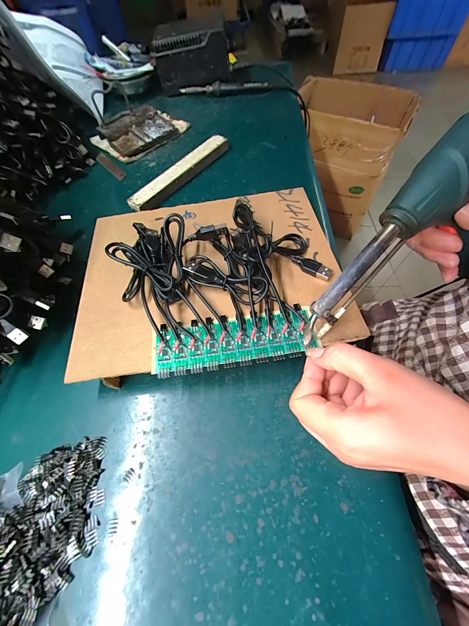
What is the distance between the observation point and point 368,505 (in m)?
0.183

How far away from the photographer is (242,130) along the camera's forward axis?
477mm

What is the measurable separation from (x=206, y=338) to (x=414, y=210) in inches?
7.04

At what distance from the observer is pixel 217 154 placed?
426 mm

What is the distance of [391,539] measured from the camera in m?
0.173

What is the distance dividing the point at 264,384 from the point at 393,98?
1448 mm

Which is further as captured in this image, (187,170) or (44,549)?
(187,170)

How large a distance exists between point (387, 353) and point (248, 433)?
0.183 metres

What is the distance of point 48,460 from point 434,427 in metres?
0.277

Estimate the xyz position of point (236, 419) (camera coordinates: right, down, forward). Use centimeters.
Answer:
(0.2, 9.2, 22.0)

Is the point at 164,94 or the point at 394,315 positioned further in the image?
the point at 164,94

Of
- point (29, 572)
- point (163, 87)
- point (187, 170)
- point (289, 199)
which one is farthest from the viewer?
point (163, 87)

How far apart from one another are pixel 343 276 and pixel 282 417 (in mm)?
126

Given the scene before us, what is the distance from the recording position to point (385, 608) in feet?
0.517

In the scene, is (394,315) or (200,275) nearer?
(200,275)

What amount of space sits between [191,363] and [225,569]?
141mm

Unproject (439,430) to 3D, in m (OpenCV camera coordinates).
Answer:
(0.114, 0.065, 0.141)

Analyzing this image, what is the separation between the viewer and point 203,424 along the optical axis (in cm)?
22.0

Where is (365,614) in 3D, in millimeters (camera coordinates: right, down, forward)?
(81, 186, 157)

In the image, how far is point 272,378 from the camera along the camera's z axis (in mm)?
237

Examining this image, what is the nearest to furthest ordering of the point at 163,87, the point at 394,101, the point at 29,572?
1. the point at 29,572
2. the point at 163,87
3. the point at 394,101

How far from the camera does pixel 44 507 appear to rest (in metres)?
0.185

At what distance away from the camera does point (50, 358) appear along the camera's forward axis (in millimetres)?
261
